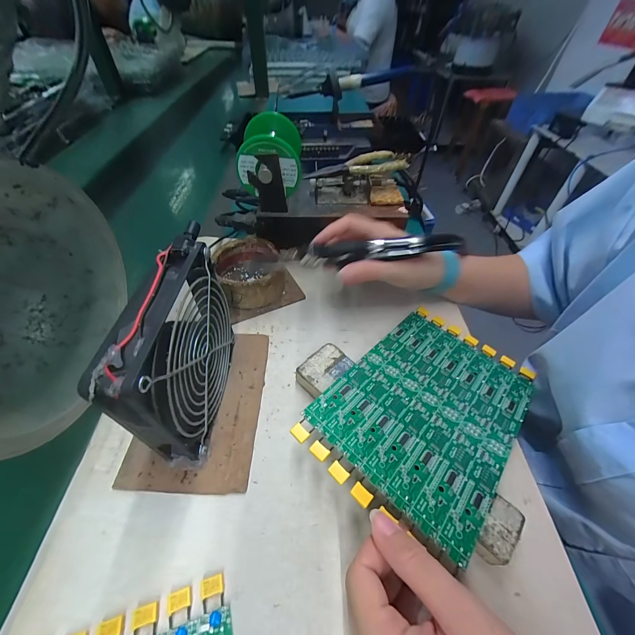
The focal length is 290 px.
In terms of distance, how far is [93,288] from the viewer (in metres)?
0.251

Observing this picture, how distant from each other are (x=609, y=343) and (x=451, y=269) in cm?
14.1

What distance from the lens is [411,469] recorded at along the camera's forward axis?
20.0 centimetres

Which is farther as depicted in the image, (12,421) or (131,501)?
(131,501)

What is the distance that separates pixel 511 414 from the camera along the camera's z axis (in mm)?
243

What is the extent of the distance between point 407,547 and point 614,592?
171 mm

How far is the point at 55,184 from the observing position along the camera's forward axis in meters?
0.185

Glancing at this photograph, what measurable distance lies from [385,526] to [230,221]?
13.20 inches

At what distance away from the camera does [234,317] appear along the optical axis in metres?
0.319

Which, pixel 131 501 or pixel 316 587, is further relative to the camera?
pixel 131 501

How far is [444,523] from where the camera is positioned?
0.587ft

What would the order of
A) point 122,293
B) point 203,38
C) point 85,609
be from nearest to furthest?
point 85,609 < point 122,293 < point 203,38

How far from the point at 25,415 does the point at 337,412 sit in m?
0.208

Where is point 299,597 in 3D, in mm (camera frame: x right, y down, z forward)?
(-11, 172, 178)

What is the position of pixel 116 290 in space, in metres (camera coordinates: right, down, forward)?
(-0.185, -0.025, 0.266)

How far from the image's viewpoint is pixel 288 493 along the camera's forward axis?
0.213m

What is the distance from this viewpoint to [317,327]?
0.315 m

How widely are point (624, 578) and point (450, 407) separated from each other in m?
0.136

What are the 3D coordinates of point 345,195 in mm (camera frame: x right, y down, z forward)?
(35, -153, 364)

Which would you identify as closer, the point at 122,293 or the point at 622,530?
the point at 622,530

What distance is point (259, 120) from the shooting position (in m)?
0.336

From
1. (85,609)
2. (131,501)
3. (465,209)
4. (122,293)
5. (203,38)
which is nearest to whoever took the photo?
(85,609)

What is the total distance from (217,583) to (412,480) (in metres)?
0.138
